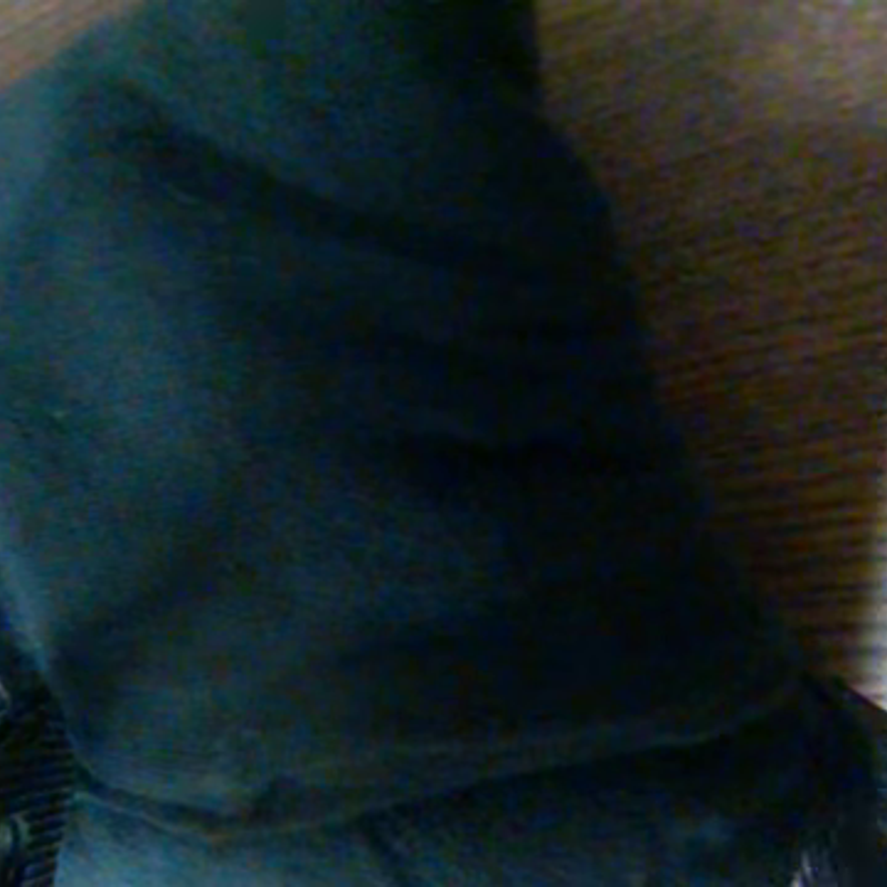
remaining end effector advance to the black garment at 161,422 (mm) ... 13
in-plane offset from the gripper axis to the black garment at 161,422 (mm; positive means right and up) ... [-27, 34]
